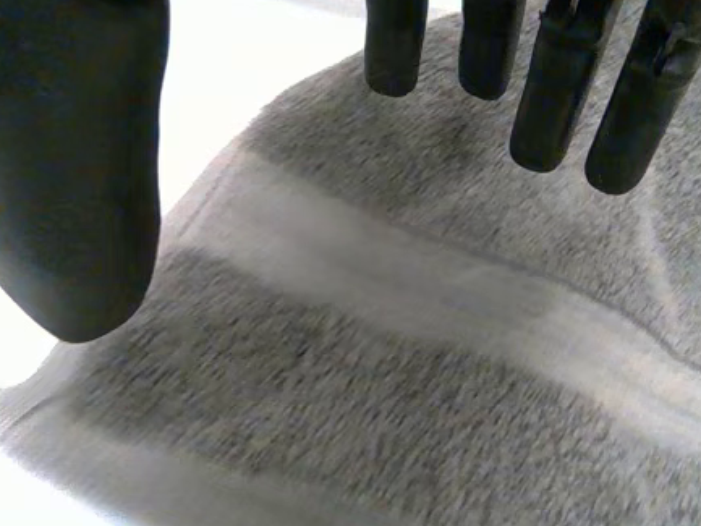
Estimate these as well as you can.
Input: depth check: point (669, 458) vs point (418, 191), which is farther
Output: Point (418, 191)
Input: Would point (494, 130) be farther from the viewpoint than point (614, 402)? (yes/no)
Output: Yes
Input: How do point (458, 178) and point (246, 496) compare, which is closer to the camera?
Output: Point (246, 496)
Input: Roughly how far is point (614, 402) from point (494, 130) in the actual scene?
Output: About 9.8 cm
Input: I want to know how far point (480, 88) is from the camera.
Output: About 18.1 cm
Input: Between point (669, 458) and point (480, 88), what's the distance?
Output: About 11.3 cm
Input: Distance of point (458, 178) relative to point (246, 496)?
Output: About 12.0 cm
